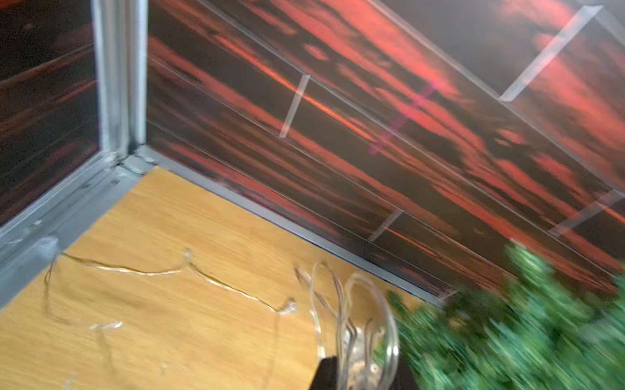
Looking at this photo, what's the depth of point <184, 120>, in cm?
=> ~49cm
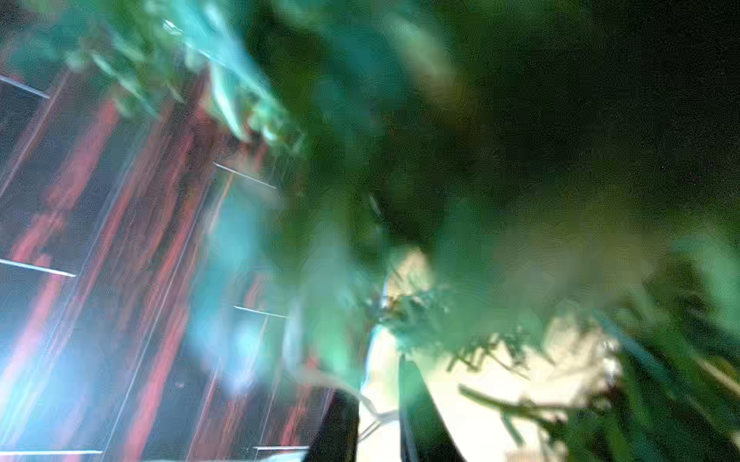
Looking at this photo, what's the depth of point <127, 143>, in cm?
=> ~44cm
